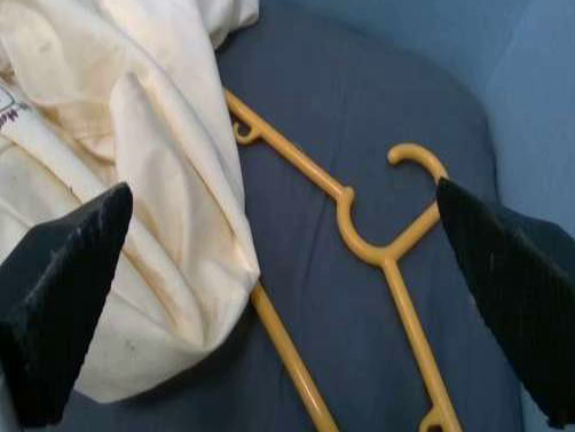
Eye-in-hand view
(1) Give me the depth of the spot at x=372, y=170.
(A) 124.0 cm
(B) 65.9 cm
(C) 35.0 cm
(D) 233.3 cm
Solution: C
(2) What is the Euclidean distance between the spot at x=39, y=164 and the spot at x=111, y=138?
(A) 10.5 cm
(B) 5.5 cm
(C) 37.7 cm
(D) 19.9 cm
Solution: B
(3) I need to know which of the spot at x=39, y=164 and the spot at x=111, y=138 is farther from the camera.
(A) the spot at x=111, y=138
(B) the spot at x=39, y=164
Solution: A
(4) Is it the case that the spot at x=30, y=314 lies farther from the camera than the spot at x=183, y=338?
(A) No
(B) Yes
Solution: A
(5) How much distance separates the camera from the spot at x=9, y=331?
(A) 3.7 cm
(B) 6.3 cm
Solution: B
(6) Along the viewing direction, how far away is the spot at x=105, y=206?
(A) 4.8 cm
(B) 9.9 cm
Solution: B
